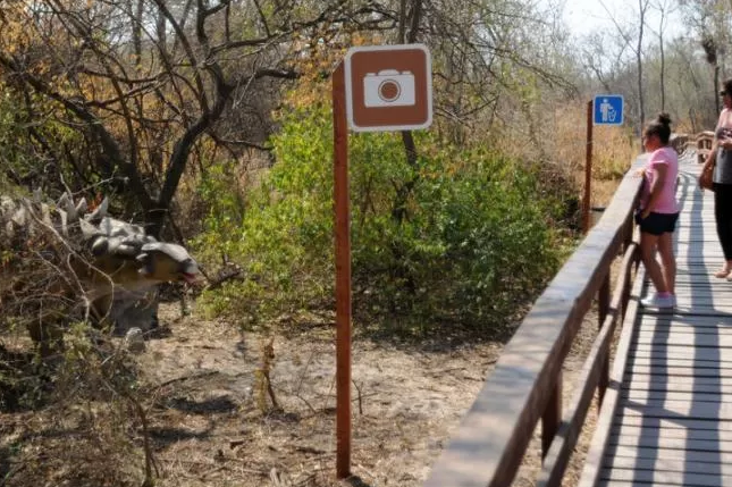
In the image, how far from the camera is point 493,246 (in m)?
10.9

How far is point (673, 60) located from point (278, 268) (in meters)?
53.2

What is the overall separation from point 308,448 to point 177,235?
693cm

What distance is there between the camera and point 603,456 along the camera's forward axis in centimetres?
441

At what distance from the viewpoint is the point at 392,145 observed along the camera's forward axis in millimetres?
10963

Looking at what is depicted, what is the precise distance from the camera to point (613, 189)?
2288cm

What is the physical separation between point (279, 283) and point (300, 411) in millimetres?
3081

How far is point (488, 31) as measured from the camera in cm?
1311

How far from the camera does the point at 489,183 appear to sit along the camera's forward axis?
11710mm

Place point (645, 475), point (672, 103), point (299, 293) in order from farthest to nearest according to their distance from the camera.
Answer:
point (672, 103), point (299, 293), point (645, 475)

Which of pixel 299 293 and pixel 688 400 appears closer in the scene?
pixel 688 400

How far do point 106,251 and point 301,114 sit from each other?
3899 mm

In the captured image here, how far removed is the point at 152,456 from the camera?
5.86m

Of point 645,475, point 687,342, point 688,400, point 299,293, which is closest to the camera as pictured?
point 645,475

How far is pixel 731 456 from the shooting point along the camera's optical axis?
4.54 metres

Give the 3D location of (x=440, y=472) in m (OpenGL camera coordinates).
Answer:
(0.15, -0.45, -2.15)

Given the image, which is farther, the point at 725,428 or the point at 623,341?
the point at 623,341

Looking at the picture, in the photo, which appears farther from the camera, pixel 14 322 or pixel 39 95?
pixel 39 95

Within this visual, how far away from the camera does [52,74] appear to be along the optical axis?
38.3 ft

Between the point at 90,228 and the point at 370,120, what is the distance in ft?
10.4

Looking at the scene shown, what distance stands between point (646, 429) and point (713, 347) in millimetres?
1653

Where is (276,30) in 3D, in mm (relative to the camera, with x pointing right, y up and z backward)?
(-1135, 2705, -13448)

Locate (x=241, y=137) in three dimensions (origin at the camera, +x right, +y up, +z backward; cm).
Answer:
(-186, 157, -1580)
